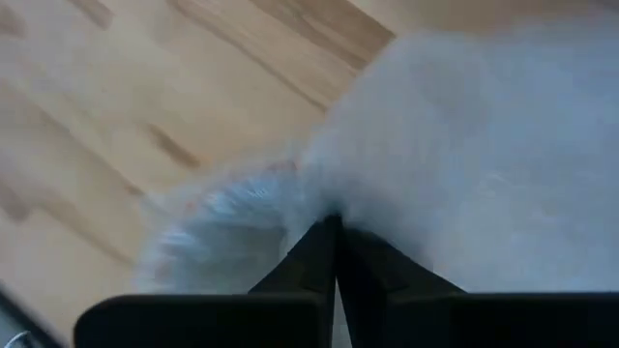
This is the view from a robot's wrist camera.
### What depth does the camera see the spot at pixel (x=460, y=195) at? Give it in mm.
185 mm

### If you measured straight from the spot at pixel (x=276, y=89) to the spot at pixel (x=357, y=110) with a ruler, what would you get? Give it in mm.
52 mm

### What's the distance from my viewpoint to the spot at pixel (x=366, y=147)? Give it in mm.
183 mm

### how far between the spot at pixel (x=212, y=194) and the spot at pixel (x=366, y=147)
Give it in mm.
104 mm

